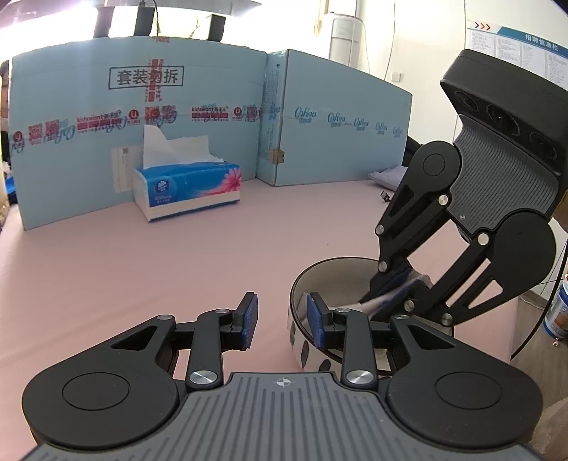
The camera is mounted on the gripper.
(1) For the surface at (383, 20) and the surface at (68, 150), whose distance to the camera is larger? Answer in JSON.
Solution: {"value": "surface at (383, 20)"}
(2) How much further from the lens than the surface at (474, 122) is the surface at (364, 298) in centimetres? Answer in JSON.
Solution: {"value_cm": 5.9}
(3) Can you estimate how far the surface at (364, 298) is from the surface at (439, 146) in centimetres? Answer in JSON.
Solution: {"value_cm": 12.0}
